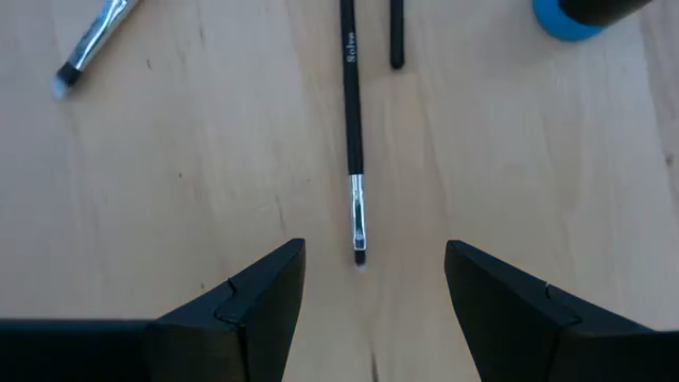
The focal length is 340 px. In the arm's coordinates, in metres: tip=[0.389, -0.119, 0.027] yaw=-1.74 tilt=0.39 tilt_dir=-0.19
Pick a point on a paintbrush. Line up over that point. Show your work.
Paintbrush: pixel (353, 149)
Going straight down, the gripper lands at: (367, 244)
Offset right in the image ≈ -0.006 m
Offset up in the image ≈ 0.039 m
Image right, in the arm's axes = (cos(yaw), sin(yaw)) = (cos(-1.74), sin(-1.74)) = (-0.168, -0.986)
Image up, in the arm's axes = (-sin(yaw), cos(yaw)) = (0.986, -0.168)
Move = offset right × image right + offset up × image up = -0.006 × (-0.168, -0.986) + 0.039 × (0.986, -0.168) = (0.039, -0.001) m
Goal = tip + move = (0.389, -0.119) + (0.039, -0.001) = (0.428, -0.120) m
Distance to move = √(0.039² + (-0.001)²) = 0.039 m
Lined up already (within 0.02 m)? 0.039 ≥ 0.02, so no
